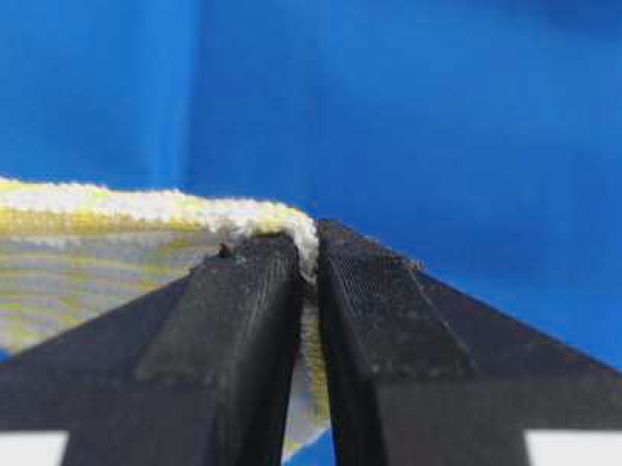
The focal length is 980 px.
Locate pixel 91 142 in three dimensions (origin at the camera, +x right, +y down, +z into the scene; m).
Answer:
(-0.068, -0.028, 0.304)

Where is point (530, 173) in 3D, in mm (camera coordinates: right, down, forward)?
(77, -21, 346)

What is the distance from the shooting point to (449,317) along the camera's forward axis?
11.1cm

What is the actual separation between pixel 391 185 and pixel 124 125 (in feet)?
0.294

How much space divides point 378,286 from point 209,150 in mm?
198

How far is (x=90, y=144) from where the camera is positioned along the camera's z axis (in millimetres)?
303

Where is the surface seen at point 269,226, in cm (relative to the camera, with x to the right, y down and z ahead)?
(-0.6, -0.1, 14.5)

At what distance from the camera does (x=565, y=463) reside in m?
0.077

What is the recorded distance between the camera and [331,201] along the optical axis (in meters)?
0.319

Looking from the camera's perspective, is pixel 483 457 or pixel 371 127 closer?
pixel 483 457

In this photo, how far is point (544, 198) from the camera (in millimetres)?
344

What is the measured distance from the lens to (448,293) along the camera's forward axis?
0.399ft

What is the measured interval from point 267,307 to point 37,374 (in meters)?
0.032

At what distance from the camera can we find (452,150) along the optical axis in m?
0.340

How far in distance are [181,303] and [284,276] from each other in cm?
2.0

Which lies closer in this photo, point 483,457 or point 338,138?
point 483,457

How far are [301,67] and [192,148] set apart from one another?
51 mm

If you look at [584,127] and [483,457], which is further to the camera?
[584,127]

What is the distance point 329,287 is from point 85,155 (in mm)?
187

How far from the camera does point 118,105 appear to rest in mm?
310

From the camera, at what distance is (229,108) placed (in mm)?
321
